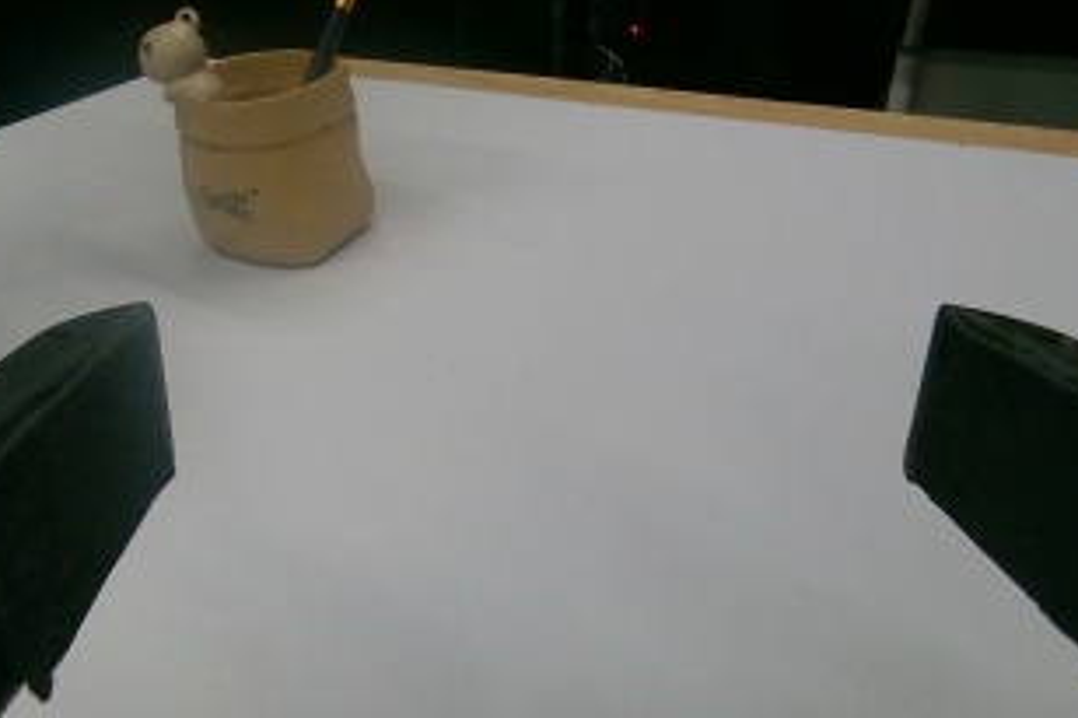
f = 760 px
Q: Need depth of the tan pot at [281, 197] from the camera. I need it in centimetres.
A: 31.6 cm.
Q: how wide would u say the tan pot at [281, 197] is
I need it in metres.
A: 0.078 m.
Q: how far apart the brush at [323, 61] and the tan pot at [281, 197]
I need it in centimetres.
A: 6.4 cm.
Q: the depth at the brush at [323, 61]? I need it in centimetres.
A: 32.9 cm.
